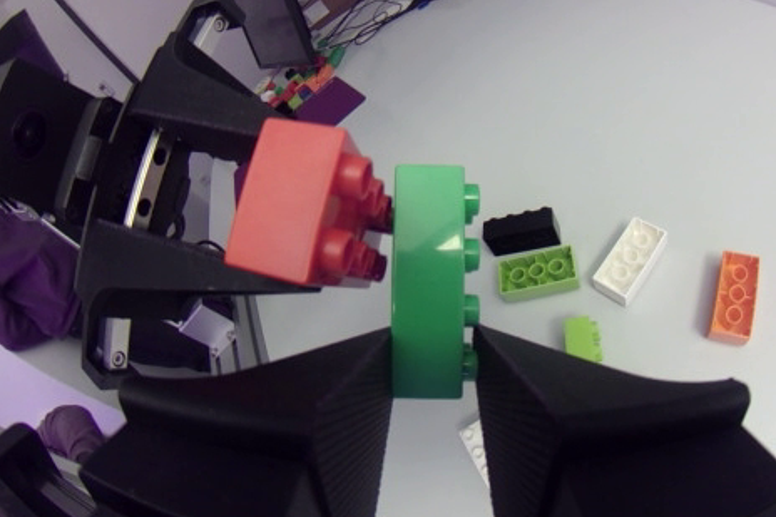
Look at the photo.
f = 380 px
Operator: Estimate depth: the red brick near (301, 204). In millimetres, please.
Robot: That's 68 millimetres.
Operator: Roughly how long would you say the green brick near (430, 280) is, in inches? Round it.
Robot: Around 3 inches, longest side.
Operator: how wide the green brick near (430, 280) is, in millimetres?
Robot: The green brick near (430, 280): about 22 millimetres.
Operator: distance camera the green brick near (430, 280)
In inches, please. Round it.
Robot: That's 5 inches.
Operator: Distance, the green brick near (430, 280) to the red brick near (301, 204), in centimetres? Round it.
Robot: Best guess: 6 centimetres.
